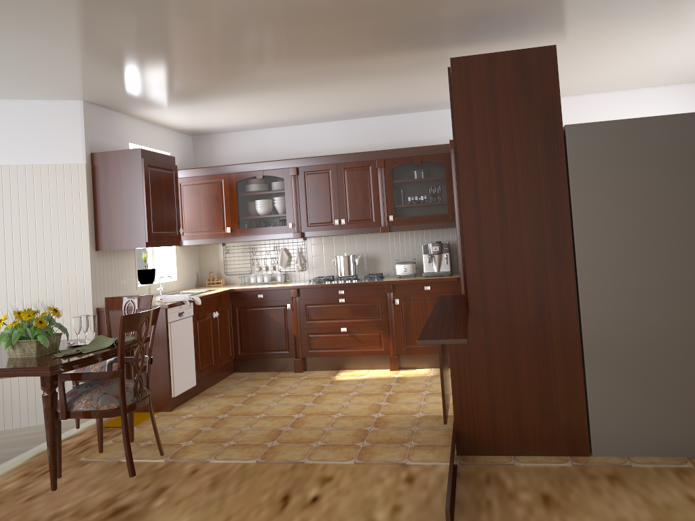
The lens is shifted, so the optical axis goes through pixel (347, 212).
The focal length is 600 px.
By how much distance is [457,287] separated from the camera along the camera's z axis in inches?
211

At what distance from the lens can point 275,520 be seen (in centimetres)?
267

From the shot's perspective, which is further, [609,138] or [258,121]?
[258,121]

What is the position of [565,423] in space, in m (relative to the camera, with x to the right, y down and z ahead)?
(1.15, 1.11, 3.17)

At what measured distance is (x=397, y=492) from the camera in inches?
113

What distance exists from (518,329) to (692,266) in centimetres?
93

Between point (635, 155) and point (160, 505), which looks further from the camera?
point (635, 155)

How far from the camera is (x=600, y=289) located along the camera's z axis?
315 centimetres

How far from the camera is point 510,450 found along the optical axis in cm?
322

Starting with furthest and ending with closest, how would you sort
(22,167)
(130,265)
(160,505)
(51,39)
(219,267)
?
(219,267), (130,265), (22,167), (51,39), (160,505)

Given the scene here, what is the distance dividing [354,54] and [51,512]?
123 inches

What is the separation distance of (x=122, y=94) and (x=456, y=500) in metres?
3.67

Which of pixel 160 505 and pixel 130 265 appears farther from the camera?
pixel 130 265

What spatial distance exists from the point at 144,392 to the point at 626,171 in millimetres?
2708

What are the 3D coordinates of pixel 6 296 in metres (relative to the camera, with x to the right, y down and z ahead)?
(-2.52, 0.62, 4.44)

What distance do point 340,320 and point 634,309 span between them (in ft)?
9.71

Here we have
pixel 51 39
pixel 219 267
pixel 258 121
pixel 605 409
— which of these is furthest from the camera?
pixel 219 267

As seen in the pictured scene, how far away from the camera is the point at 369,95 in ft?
17.0

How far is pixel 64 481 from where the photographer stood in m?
3.31

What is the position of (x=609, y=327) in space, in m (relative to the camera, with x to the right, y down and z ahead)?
(1.37, 0.60, 3.14)

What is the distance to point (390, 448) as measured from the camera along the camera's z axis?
136 inches

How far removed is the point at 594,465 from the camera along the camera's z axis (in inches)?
119

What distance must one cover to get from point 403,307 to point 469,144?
98.2 inches
